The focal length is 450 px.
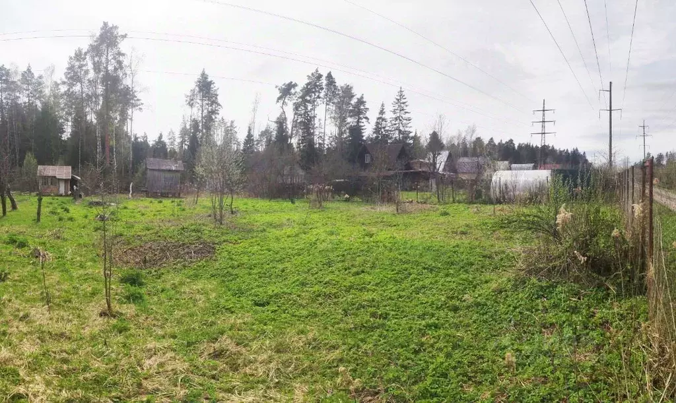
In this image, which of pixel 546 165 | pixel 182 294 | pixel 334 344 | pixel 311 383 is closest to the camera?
pixel 311 383

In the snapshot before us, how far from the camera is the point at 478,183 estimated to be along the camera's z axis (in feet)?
70.8

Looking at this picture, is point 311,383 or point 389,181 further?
point 389,181

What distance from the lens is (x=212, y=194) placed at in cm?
1683

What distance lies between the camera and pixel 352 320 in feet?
17.2

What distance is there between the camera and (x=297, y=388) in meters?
3.84

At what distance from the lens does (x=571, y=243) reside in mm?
5734

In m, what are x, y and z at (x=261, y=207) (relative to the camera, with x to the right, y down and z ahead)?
(-3.48, 0.27, 20.30)

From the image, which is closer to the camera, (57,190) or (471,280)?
(471,280)

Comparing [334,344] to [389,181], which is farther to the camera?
[389,181]

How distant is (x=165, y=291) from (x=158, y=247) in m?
3.13

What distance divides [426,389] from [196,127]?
150 ft

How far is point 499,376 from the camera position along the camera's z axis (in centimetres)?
371

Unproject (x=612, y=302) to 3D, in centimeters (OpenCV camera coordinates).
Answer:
(291, 107, 476)

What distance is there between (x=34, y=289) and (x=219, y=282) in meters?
2.58

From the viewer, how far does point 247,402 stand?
3568 mm

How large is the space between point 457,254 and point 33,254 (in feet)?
25.3

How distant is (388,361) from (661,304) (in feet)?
7.29

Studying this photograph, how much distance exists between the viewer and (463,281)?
20.1 ft

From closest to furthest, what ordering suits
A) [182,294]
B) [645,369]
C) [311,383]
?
[645,369] → [311,383] → [182,294]

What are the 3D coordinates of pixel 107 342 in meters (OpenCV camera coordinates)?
(-2.40, 1.47, 4.69)

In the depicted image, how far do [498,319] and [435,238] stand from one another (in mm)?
4499

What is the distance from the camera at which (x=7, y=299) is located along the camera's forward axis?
19.1ft
